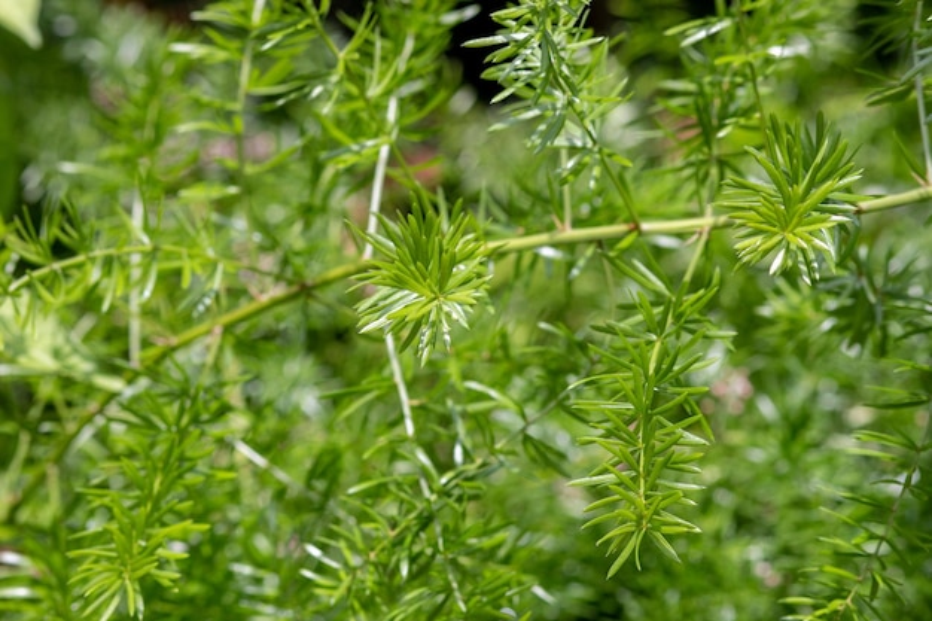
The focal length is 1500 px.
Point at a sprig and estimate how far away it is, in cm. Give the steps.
Pixel: (423, 279)
Opposite edges: (401, 347), (454, 207)
Span in the image = √((454 - 401)² + (347 - 207)²) = 150 px
Real span ≈ 3.2 cm
Distance from the camera = focal length · real span / span in the image = 1500 · 3.2 / 150 = 32.0 cm
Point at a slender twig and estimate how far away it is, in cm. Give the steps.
Pixel: (136, 285)
Opposite edges: (133, 367), (137, 182)
Span in the image = √((137 - 133)² + (367 - 182)²) = 185 px
Real span ≈ 5.4 cm
Distance from the camera = focal length · real span / span in the image = 1500 · 5.4 / 185 = 43.8 cm
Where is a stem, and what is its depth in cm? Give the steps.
Pixel: (252, 311)
Opposite edges: (142, 356), (365, 264)
Span in the image = √((365 - 142)² + (356 - 264)²) = 241 px
Real span ≈ 6.7 cm
Distance from the camera = focal length · real span / span in the image = 1500 · 6.7 / 241 = 41.7 cm
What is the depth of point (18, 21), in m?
0.49
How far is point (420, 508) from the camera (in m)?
0.37
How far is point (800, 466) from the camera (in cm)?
48.5
